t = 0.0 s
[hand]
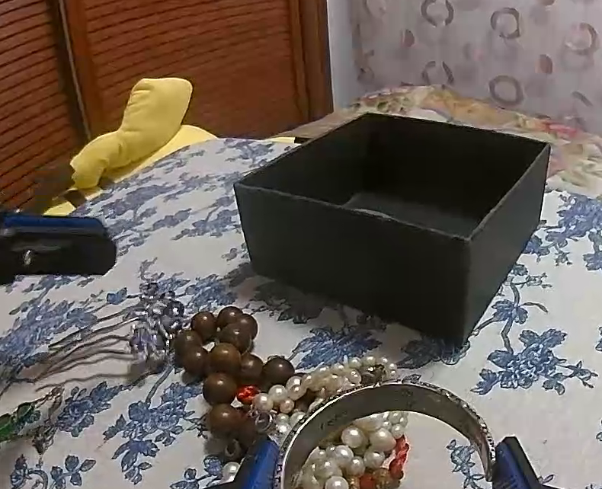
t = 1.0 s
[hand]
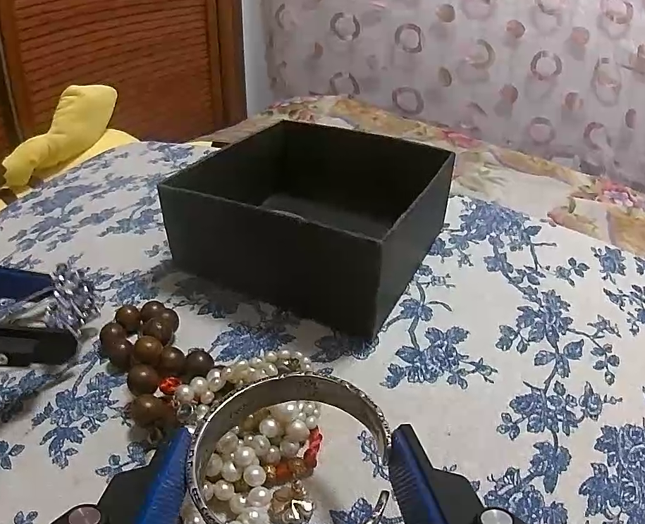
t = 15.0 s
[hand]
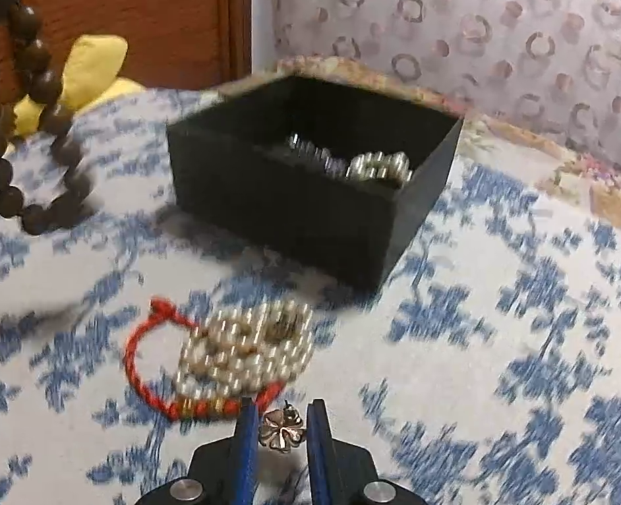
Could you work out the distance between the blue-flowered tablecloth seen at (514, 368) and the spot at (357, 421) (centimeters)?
8.0 centimetres
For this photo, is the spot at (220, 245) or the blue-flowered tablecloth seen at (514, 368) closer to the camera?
The blue-flowered tablecloth seen at (514, 368)
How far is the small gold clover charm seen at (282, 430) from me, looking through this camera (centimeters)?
12.5 centimetres
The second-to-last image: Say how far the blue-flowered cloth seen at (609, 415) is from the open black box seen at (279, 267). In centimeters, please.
17.7 centimetres
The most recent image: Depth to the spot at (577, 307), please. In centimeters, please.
19.6 centimetres
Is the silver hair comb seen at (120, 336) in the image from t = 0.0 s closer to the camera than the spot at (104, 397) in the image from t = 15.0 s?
No
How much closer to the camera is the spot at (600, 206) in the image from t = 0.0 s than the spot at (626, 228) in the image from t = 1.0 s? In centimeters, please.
65.9 centimetres
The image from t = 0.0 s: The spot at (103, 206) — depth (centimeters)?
41.1 centimetres
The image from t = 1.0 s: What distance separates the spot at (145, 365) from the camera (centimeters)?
16.6 centimetres
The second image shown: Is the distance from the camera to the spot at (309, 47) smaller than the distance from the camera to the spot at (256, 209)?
No
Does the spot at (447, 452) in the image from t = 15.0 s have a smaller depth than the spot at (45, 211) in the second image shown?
Yes
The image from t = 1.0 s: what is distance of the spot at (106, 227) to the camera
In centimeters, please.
29.9 centimetres
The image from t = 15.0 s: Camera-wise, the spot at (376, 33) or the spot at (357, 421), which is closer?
The spot at (357, 421)
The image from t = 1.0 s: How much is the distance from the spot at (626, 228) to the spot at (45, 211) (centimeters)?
120.6 centimetres
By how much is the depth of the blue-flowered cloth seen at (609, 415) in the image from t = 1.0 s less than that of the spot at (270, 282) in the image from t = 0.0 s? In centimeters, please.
9.4 centimetres
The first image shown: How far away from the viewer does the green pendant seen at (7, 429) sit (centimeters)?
19.6 centimetres
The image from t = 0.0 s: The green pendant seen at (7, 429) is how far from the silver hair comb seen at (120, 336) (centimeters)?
8.4 centimetres
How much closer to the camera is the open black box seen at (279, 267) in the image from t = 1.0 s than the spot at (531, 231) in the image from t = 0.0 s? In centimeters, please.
4.8 centimetres
